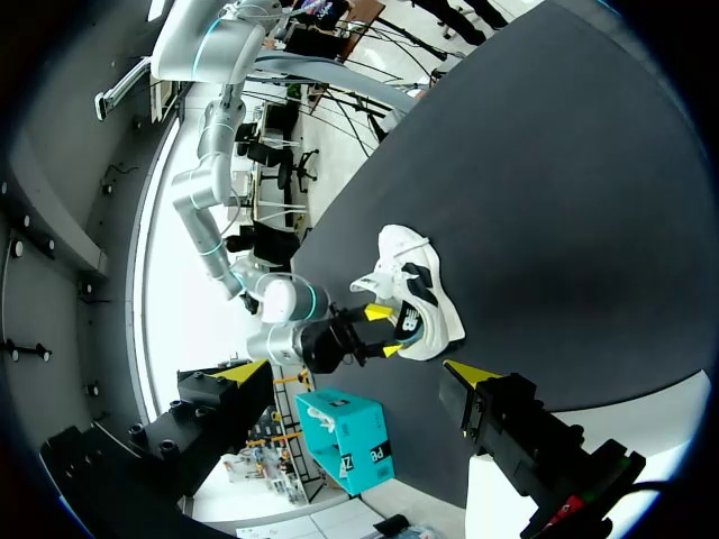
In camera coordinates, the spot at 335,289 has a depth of 835 millimeters.
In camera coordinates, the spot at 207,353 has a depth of 2683 millimeters.
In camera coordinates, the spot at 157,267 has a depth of 2612 millimeters.
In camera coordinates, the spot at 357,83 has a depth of 707 millimeters.
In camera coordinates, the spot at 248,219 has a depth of 3292 millimeters.
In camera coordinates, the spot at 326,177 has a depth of 2720 millimeters.
